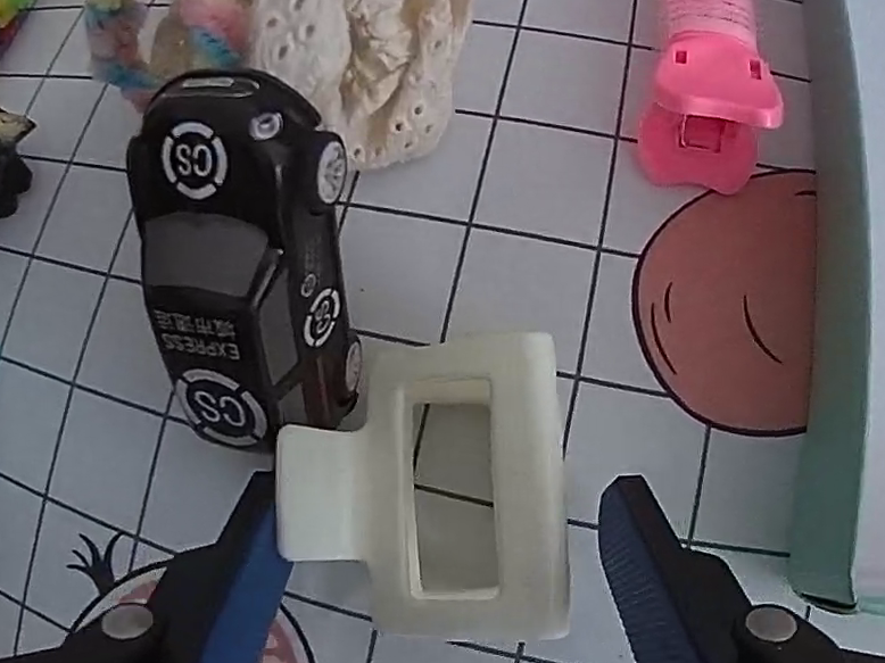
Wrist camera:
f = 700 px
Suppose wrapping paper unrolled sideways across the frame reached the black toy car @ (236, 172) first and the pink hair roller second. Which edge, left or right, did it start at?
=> Left.
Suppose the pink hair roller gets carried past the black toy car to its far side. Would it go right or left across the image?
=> Left.
